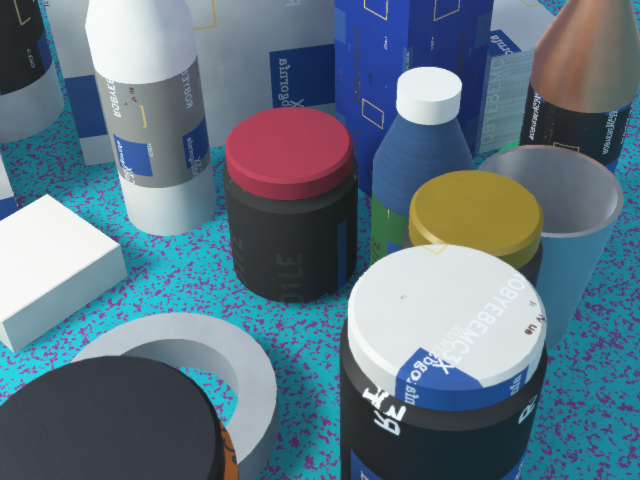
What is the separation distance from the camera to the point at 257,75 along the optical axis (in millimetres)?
595

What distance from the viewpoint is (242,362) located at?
448 mm

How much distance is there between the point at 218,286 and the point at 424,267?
23.0cm

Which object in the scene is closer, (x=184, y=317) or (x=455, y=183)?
(x=455, y=183)

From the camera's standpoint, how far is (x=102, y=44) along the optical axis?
0.468 metres

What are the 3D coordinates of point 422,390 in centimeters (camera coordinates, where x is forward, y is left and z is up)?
(28.0, -3.3, -4.9)

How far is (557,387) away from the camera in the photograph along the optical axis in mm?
461

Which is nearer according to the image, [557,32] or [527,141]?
[557,32]

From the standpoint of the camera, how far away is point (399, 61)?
0.490 metres

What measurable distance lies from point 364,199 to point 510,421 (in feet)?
0.995

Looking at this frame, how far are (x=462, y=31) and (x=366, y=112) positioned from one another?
0.078 meters

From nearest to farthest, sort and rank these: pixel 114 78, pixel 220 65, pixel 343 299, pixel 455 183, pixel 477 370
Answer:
pixel 477 370 → pixel 455 183 → pixel 114 78 → pixel 343 299 → pixel 220 65

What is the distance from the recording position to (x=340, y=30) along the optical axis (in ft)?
1.719

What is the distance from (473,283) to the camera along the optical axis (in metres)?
0.310

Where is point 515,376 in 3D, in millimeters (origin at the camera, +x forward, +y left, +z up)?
(282, -64, -45)

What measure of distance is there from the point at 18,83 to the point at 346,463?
1.332 feet

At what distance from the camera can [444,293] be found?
306 millimetres

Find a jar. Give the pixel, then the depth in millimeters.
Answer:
(440,367), 282 millimeters
